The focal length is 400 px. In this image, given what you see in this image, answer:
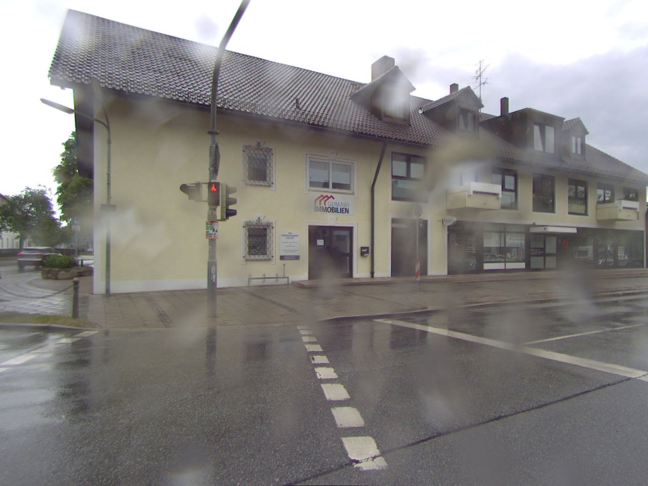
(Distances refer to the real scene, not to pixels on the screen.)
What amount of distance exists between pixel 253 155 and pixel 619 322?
1254 cm

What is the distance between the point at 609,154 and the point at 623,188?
5.47 meters

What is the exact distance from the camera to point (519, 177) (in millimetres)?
22580

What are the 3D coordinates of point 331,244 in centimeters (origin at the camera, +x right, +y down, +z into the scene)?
(38, 8, 1921)

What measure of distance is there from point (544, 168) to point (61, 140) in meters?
32.9

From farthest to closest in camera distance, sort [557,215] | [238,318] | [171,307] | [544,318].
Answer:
1. [557,215]
2. [238,318]
3. [171,307]
4. [544,318]

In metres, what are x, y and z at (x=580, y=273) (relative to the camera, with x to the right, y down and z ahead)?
(14.70, 1.67, 22.80)

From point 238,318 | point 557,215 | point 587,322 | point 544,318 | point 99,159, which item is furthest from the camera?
point 557,215

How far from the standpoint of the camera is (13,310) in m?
8.98

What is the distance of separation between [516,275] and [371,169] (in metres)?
9.30

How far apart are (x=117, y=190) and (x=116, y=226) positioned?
111cm

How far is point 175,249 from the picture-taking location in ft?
44.8

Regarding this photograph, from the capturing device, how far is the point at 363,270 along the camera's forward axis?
1742 cm

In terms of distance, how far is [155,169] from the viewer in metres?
13.4

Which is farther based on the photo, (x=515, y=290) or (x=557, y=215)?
(x=557, y=215)

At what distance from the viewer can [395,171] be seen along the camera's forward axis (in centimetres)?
1848

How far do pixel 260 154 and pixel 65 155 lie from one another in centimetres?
2074

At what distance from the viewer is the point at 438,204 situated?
19.6 metres

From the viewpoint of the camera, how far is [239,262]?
48.4ft

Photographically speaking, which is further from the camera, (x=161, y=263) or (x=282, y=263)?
(x=282, y=263)

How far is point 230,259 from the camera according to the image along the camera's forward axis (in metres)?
14.6

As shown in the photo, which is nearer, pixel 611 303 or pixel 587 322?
pixel 587 322

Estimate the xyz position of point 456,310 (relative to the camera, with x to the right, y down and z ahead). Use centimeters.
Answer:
(340, 167, 1019)
